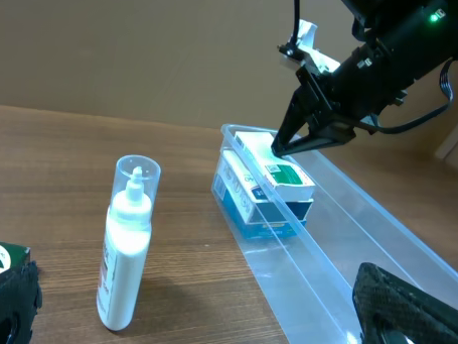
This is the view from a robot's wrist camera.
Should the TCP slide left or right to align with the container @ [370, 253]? right
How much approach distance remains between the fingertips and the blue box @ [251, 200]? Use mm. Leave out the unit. 234
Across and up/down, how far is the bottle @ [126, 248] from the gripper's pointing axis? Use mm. left by 47 and down by 72
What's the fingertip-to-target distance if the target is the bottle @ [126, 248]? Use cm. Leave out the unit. 13.0
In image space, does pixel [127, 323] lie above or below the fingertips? below
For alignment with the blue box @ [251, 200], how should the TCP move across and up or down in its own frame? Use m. right by 0.057 and down by 0.122
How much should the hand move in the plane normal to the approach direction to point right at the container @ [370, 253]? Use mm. right by 189 and down by 173
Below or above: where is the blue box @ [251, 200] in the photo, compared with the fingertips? above
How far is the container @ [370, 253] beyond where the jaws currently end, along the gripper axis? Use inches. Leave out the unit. 8.1
